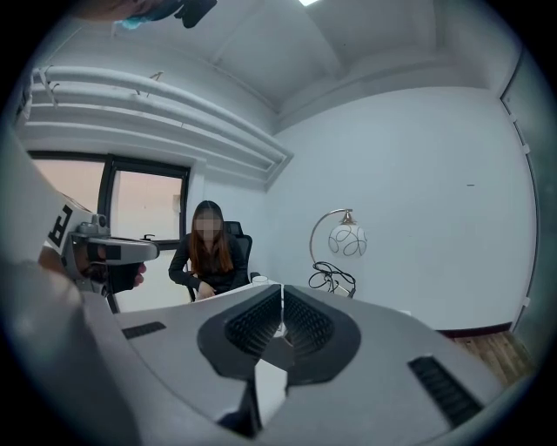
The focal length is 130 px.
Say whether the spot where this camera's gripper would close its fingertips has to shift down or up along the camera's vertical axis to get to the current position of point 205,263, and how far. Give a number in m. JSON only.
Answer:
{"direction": "down", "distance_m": 0.238}

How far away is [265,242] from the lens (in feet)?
6.098

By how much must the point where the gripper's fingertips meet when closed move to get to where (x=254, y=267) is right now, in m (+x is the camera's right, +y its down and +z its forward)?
(-0.353, 0.577, 1.628)

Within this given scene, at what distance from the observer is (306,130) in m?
1.456

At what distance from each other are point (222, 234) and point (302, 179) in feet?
3.541

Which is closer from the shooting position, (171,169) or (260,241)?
(171,169)

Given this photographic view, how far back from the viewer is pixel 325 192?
1302 mm

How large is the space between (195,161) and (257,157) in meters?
0.791

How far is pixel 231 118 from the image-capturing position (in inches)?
35.92

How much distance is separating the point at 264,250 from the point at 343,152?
5.143 ft

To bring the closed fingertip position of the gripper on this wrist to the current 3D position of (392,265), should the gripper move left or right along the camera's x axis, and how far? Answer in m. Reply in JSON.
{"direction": "right", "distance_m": 0.940}

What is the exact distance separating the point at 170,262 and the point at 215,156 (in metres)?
1.299

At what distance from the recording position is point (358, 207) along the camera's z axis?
43.09 inches

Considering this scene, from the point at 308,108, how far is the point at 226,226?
1.956 m

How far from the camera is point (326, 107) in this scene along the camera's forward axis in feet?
4.484

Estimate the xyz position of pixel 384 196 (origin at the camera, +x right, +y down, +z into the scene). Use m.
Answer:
(0.880, -0.217, 0.947)

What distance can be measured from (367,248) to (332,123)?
138.4 centimetres

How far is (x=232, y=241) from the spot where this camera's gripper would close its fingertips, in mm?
925

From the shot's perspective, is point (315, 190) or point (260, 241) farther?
point (260, 241)

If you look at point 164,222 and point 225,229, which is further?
point 164,222

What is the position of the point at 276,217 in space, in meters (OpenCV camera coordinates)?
(-0.060, -0.061, 1.740)

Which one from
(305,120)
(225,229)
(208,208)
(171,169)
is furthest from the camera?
(305,120)

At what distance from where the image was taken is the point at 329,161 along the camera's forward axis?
127.2cm

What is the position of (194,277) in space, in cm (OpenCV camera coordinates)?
(-58.5, 37.6, 76.3)

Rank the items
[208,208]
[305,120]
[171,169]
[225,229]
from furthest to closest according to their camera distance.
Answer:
1. [305,120]
2. [171,169]
3. [225,229]
4. [208,208]

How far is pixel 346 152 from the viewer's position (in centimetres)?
115.0

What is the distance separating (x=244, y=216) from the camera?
64.60 inches
